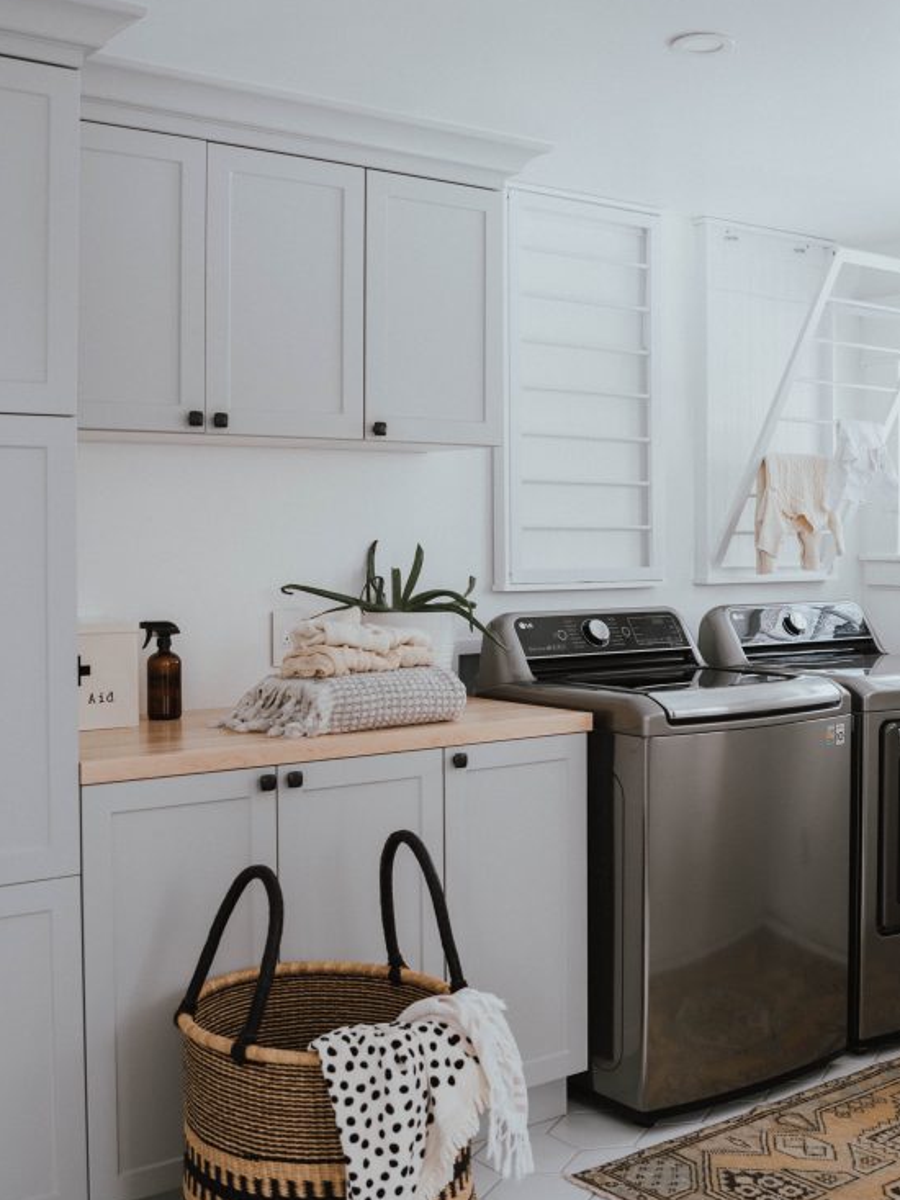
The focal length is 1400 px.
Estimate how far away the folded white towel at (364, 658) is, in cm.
292.8
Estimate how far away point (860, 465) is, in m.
4.39
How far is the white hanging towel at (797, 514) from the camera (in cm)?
426.6
